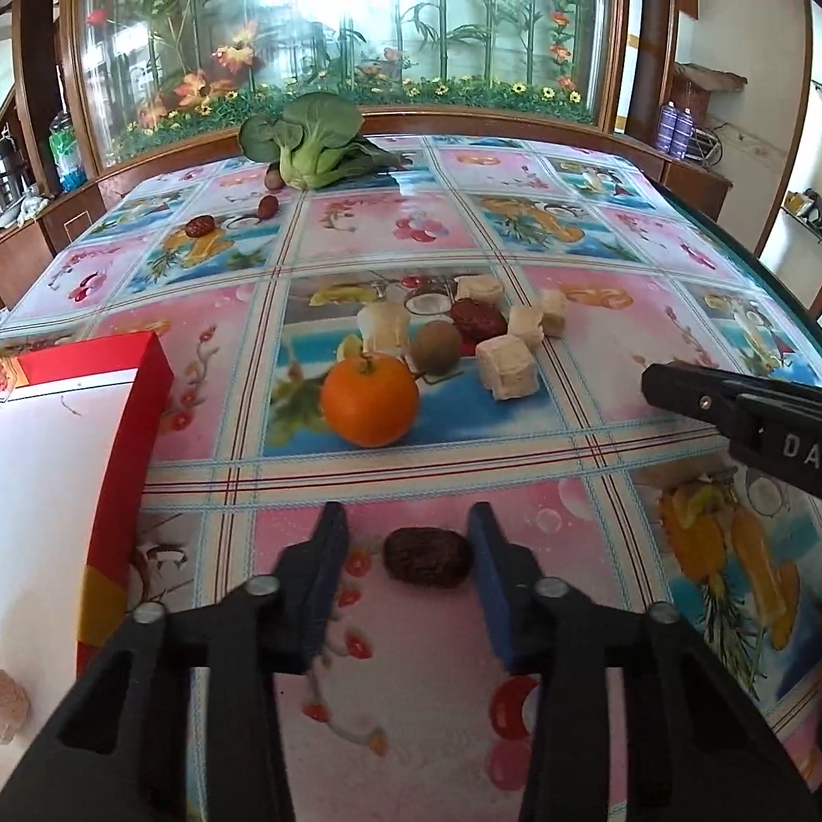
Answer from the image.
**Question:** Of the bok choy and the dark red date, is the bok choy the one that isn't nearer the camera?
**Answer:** Yes.

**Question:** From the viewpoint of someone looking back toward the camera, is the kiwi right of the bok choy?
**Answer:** No.

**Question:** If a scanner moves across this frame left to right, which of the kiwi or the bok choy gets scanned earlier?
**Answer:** The bok choy.

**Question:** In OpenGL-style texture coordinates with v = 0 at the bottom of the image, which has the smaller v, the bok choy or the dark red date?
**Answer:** The dark red date.

